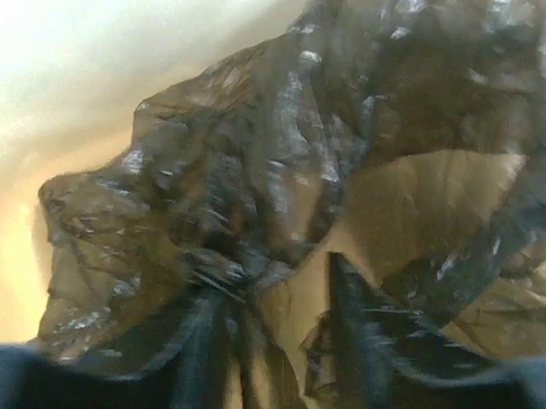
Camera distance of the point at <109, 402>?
6.7 centimetres
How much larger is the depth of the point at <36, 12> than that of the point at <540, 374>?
23.5 centimetres
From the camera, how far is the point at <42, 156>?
28.8 centimetres
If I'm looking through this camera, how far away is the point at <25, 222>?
28.5 centimetres
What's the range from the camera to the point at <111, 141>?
30.3 centimetres
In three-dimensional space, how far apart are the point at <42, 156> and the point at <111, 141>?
4.1 centimetres
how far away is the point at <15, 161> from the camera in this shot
28.3 centimetres
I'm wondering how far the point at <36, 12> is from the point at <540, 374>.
31.3 centimetres
